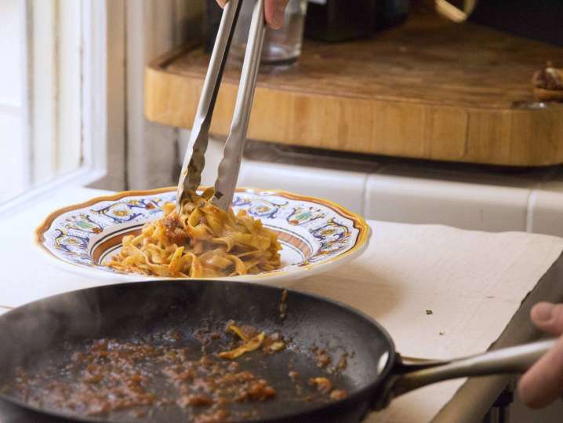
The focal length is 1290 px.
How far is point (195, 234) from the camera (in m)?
1.120
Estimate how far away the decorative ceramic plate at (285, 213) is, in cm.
117.7
